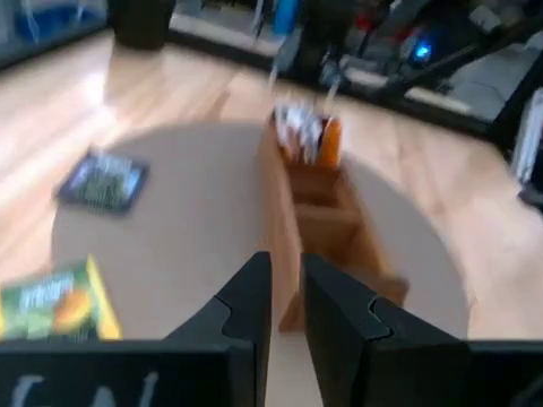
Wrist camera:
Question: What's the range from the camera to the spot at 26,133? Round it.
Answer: 36 centimetres

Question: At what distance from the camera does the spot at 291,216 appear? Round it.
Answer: 29 centimetres

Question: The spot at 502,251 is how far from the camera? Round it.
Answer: 42 centimetres

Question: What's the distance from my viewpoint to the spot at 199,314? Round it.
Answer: 7 centimetres

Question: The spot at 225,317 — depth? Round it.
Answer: 7 centimetres

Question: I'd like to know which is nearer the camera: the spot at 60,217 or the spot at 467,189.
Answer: the spot at 60,217

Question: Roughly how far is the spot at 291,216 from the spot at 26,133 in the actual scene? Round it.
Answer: 29 centimetres

